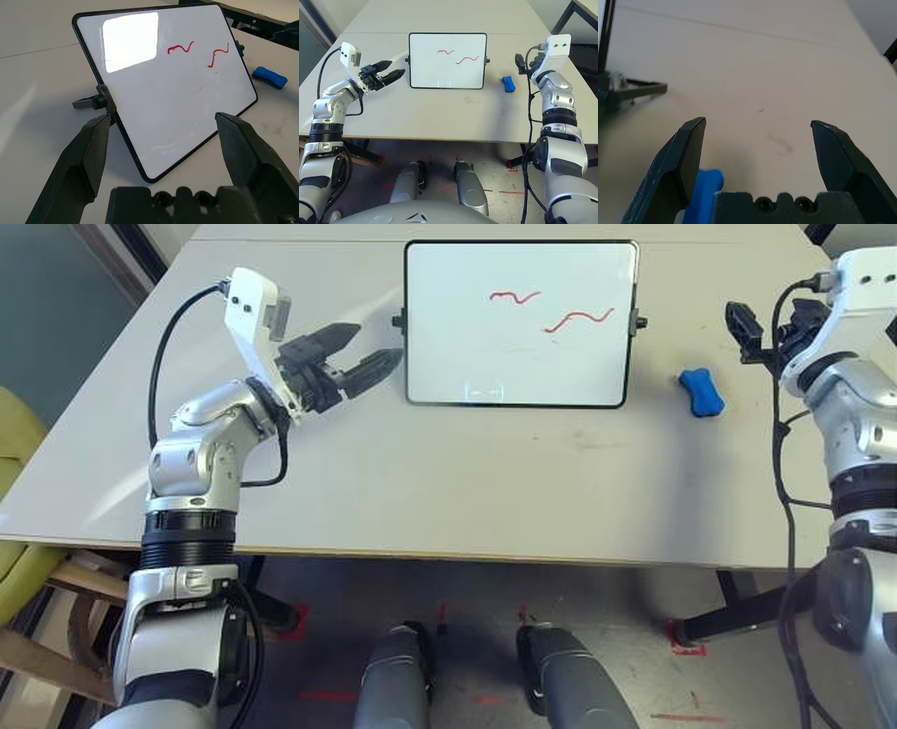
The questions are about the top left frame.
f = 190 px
Prompt: What depth does the camera see the surface at (69, 119) at? Tell me briefly.
Response: Its depth is about 155 millimeters.

Prompt: I'm wondering how far the whiteboard at pixel (155, 55) is from the side knob at pixel (95, 100). Tell me briefly.
Response: It's about 58 millimeters.

Prompt: How far away does the whiteboard at pixel (155, 55) sit from the point where this was shot? Tell me briefly.
Response: The depth is 136 millimeters.

Prompt: I want to know how far the side knob at pixel (95, 100) is from the camera. Tell me briefly.
Response: The depth is 106 millimeters.

Prompt: If I drew a straight line from the surface at (128, 60) to the surface at (32, 131), how long would it be? Tell me briefly.
Response: ~93 millimeters

Prompt: The surface at (128, 60) is it farther from camera than the surface at (232, 85)? Write 1 for yes and 0 for no.
Response: 0

